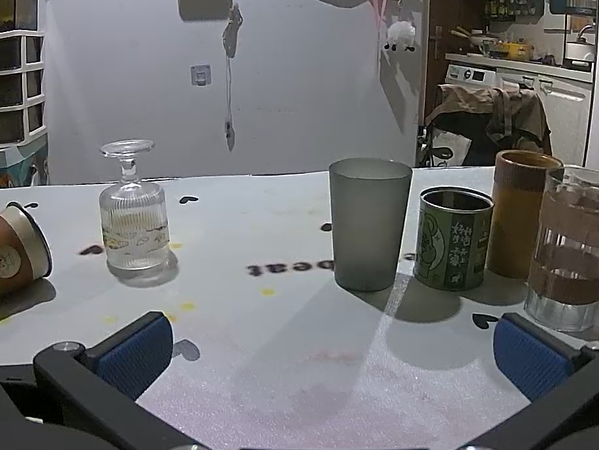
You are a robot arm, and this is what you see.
### Suppose the image is mirrored across its horizontal midline. Is the brown-sleeved cream paper cup @ (2,255) then left or right of centre?
[A] right [B] left
[B]

### If the tall brown cylindrical cup @ (521,172) were stacked directly on top of the brown-sleeved cream paper cup @ (2,255), which way would the tall brown cylindrical cup @ (521,172) have to shift sideways in the image: right or left?
[A] right [B] left
[B]

### Sweeping the gripper from the image's right edge toward its left edge, which object does it meet first, the grey tumbler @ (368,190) or the tall brown cylindrical cup @ (521,172)?
[A] the tall brown cylindrical cup [B] the grey tumbler
[A]

